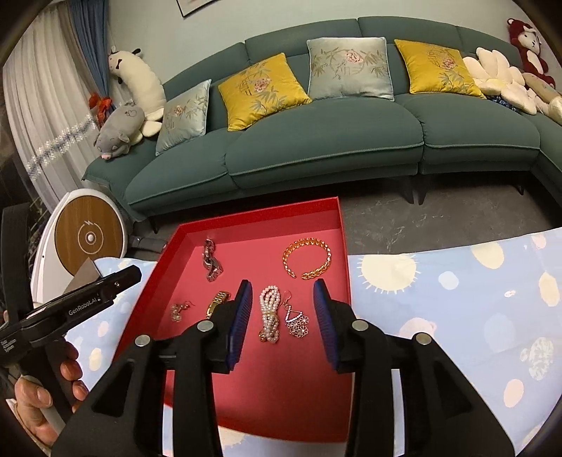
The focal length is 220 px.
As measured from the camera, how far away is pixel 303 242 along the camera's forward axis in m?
0.267

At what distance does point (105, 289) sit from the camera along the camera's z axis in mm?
134

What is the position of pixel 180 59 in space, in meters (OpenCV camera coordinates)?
(-0.742, -1.237, 1.102)

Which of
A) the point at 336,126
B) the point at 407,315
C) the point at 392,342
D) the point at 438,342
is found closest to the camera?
the point at 392,342

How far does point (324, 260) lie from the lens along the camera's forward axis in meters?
0.242

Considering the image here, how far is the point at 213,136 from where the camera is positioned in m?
0.920

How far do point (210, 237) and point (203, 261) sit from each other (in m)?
0.040

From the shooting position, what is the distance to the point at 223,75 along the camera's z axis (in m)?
1.073

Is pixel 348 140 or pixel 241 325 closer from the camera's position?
pixel 241 325

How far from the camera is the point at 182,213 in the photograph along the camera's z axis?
130.6cm

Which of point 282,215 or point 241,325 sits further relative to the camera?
point 282,215

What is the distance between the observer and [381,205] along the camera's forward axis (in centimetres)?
83.0

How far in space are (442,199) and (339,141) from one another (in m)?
0.546

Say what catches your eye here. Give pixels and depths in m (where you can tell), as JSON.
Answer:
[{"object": "flower earring", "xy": [297, 322], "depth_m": 0.193}, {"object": "small ring", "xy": [509, 293]}, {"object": "gold watch", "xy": [216, 301]}, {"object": "red tray", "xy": [165, 271], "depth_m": 0.264}, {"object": "gold bangle", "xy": [307, 258]}, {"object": "silver earring", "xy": [177, 310], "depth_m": 0.242}]

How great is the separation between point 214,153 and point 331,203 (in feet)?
2.231

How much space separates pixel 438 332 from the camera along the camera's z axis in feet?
0.452

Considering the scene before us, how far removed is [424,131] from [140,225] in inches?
68.26

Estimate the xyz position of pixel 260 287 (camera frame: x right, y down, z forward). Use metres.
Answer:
(-0.024, 0.068, 0.241)
